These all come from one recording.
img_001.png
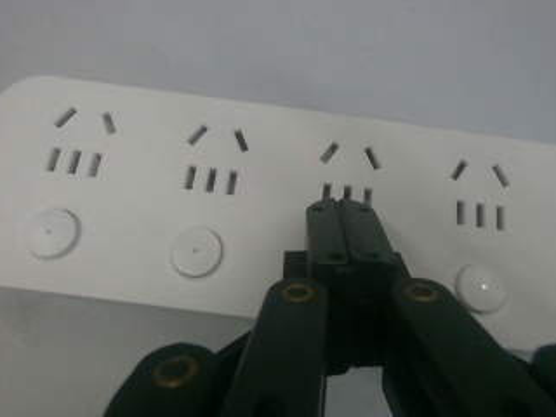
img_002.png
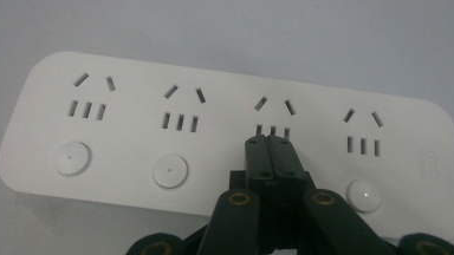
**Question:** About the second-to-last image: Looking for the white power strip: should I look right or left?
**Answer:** Left

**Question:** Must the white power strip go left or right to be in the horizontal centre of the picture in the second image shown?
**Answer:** Right

